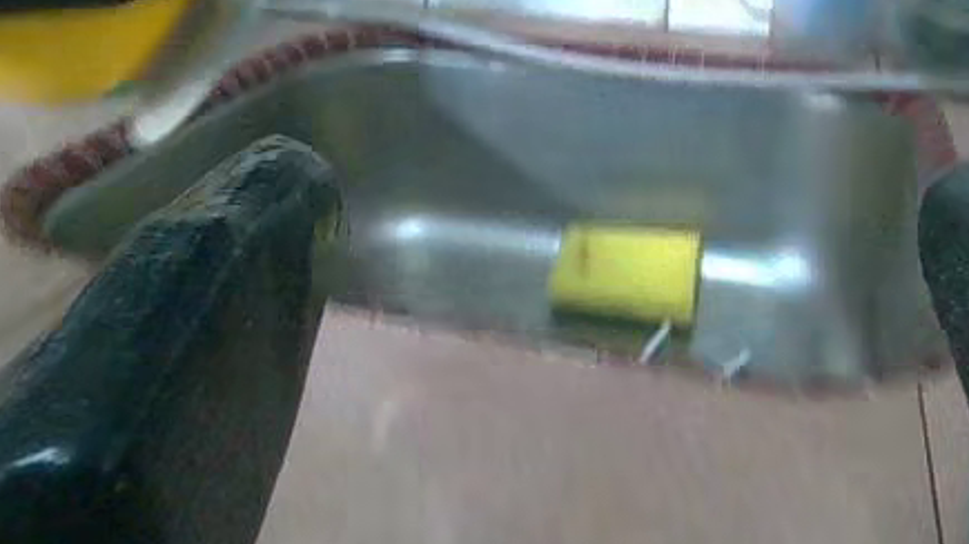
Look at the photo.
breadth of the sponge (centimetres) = 9.7
